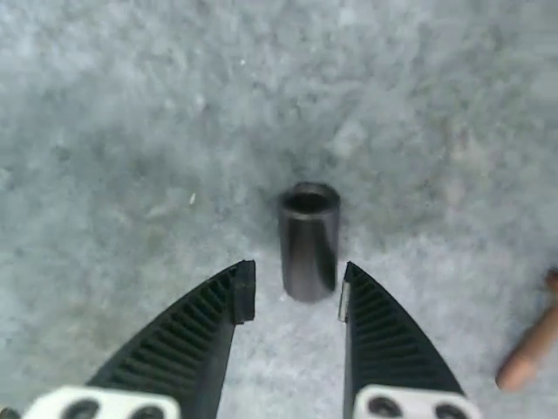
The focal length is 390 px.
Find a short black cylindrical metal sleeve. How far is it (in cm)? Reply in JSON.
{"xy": [309, 241], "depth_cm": 11.0}
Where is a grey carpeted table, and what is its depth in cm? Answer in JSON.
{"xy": [131, 131], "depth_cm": 10.7}
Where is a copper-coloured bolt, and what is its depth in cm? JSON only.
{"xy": [529, 352], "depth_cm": 15.4}
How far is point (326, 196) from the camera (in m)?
0.114
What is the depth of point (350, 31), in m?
0.095
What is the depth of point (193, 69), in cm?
9.9
